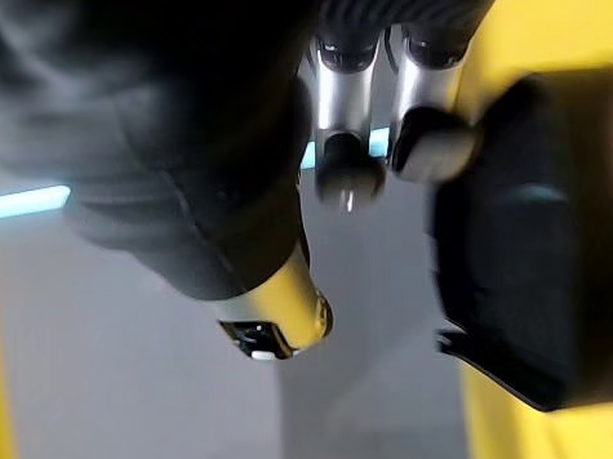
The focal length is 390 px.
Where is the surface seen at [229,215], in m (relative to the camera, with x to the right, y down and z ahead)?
(-0.013, -0.002, 0.064)

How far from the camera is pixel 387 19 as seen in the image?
0.073 m

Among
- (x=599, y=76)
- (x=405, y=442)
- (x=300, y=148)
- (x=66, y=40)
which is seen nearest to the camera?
(x=66, y=40)

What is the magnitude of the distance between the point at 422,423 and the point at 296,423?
236 millimetres

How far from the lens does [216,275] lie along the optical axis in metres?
0.077

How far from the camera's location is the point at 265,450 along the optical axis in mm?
760

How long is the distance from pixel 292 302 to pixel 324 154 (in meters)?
0.063

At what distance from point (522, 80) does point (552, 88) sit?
0.066 feet

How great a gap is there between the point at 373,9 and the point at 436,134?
66mm

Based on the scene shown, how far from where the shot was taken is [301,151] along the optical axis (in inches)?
2.71

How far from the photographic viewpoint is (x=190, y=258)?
0.235ft

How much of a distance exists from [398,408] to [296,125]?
77.5 centimetres

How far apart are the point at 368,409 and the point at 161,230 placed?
0.768m

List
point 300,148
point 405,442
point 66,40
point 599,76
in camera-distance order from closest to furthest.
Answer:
point 66,40, point 300,148, point 599,76, point 405,442

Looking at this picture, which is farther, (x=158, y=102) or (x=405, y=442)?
(x=405, y=442)

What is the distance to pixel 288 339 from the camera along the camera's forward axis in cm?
10.7

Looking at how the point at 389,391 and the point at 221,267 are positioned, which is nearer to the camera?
the point at 221,267

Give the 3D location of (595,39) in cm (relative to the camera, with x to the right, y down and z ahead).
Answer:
(11.7, -7.7, 15.5)

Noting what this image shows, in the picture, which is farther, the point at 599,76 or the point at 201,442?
the point at 201,442

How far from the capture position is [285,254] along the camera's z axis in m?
0.083

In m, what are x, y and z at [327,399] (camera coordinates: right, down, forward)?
(0.039, 0.322, 0.750)

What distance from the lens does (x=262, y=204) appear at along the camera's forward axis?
6.7 centimetres

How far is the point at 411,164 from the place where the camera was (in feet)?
0.447
